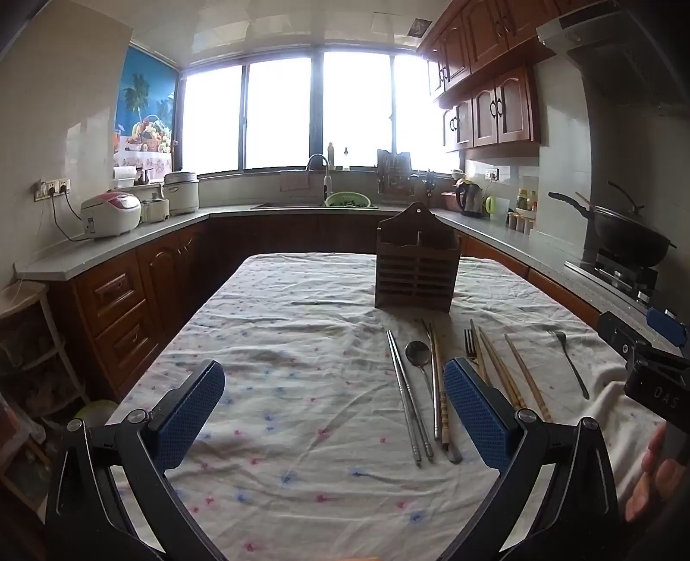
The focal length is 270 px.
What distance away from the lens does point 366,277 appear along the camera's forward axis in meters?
0.603

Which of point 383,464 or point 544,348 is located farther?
point 544,348

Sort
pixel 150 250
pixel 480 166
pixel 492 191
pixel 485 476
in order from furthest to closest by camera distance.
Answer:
pixel 480 166, pixel 492 191, pixel 150 250, pixel 485 476

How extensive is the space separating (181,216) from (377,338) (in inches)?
61.59

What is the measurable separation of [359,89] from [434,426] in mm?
2480

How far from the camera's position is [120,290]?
2.619 feet

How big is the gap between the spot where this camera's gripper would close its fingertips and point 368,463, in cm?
13.6

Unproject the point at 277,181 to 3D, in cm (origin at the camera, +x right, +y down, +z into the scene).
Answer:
(-43.1, -80.8, 199.3)

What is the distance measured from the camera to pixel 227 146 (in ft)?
6.758

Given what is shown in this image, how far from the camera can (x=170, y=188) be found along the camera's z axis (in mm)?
1477

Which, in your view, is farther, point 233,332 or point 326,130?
point 326,130

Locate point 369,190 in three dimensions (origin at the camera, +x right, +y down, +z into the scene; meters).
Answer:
(0.291, -0.718, 1.981)

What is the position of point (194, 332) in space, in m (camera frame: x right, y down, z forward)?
(-0.216, 0.077, 0.374)

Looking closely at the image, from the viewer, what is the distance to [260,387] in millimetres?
278

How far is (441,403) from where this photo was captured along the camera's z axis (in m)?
0.249

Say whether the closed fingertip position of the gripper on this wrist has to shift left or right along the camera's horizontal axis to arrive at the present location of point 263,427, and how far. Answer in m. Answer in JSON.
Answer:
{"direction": "left", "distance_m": 0.065}

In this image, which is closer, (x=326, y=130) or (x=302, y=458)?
(x=302, y=458)

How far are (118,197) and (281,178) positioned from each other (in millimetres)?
1303

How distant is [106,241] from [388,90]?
2.368m

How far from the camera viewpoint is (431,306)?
1.503ft

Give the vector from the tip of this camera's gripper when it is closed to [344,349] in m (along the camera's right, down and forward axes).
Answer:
(0.017, 0.055, 0.221)

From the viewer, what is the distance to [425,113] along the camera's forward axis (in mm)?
1920

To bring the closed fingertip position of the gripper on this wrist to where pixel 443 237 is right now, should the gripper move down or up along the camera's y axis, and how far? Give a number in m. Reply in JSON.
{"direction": "up", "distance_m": 0.119}

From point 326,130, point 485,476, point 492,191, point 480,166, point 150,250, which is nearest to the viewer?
point 485,476

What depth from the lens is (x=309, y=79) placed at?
184.6 cm

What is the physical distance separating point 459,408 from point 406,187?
6.412 feet

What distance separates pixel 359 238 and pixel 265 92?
1.664 meters
